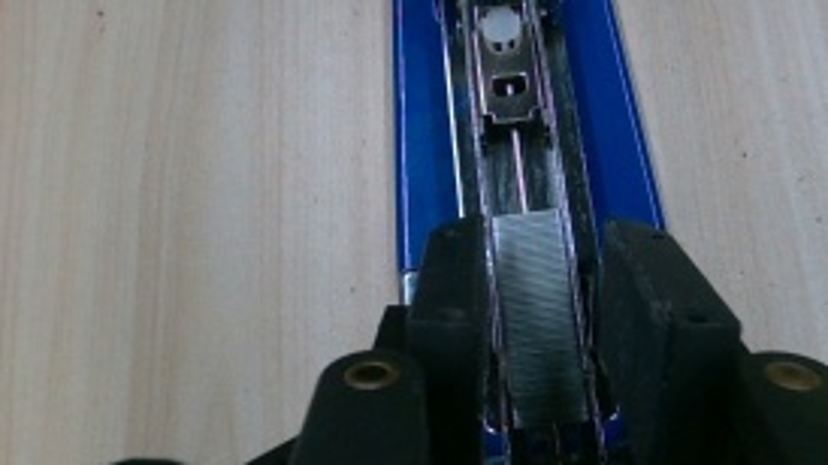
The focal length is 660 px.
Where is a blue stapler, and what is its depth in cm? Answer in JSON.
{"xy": [524, 155], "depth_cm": 12.6}
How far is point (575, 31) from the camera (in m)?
0.14
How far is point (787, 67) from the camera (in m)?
0.15
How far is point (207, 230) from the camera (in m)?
0.15
